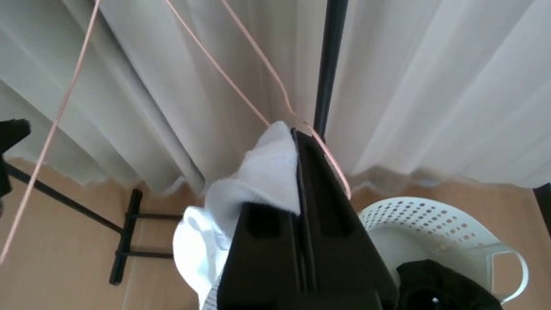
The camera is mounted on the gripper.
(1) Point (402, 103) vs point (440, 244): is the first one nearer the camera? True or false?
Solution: True.
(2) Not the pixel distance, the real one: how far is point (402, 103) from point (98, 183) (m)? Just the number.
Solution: 1.384
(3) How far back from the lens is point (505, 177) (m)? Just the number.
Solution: 1.277
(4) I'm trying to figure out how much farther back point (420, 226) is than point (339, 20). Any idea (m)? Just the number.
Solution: 0.876
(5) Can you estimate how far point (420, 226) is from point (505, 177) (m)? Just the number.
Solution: 0.435
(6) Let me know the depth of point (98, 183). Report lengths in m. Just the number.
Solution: 1.465
